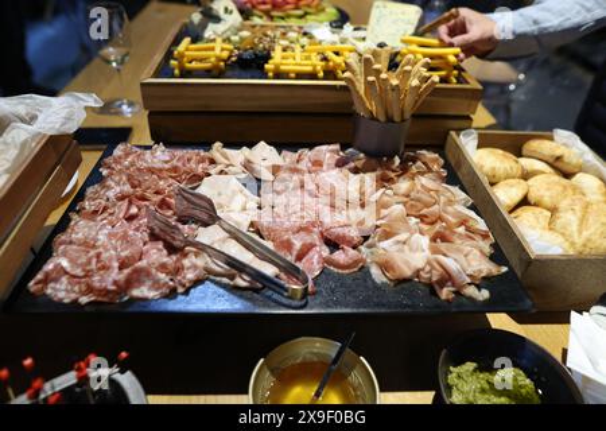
Operator: Edge to edge, how wide is the bundle of breadsticks? [meters]
Robot: 0.120 m.
Operator: How long is it, the bread roll located at [554, 155]? [meters]
Robot: 0.092 m.
Operator: Measure longest side of the wooden tray located at [276, 93]. [meters]
Robot: 0.529 m.
